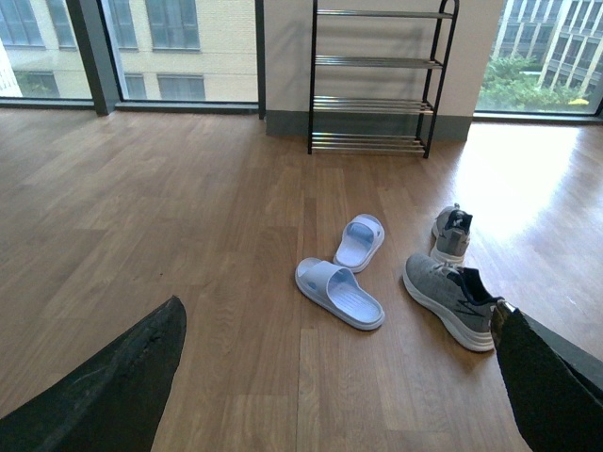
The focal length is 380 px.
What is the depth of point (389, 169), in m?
1.42
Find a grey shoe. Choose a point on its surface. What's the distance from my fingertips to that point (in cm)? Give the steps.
Where the fingertips would meet: at (333, 310), depth: about 10.2 cm
Grey shoe: at (450, 291), depth: about 76.7 cm
Forward = object depth - fingertip depth = 76.7 - 10.2 = 66.5 cm
Right of the fingertips: about 29.8 cm
Down from the fingertips: about 10.2 cm
Straight-line distance = sqrt(forward^2 + right^2 + down^2) = sqrt(66.5^2 + 29.8^2 + 10.2^2) = 73.6 cm
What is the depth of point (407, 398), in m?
0.63
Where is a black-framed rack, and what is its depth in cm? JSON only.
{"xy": [321, 141], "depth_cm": 165.6}
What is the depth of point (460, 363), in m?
0.69
